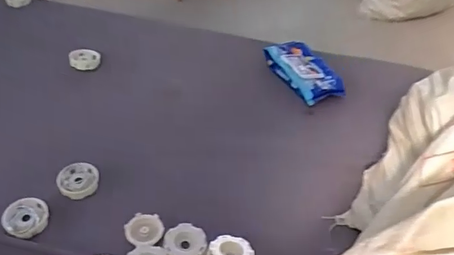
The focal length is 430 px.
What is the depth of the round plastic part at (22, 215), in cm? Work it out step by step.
Opposite edges: (1, 217), (49, 217)
Physical span ≈ 7.2 cm
Span in the image = 49 - 1 = 48 px
Distance from the camera = focal length × physical span / span in the image = 430 × 7.2 / 48 = 64.5 cm
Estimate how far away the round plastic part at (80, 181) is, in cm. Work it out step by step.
Opposite edges: (55, 180), (99, 180)
Physical span ≈ 7.1 cm
Span in the image = 99 - 55 = 44 px
Distance from the camera = focal length × physical span / span in the image = 430 × 7.1 / 44 = 69.4 cm
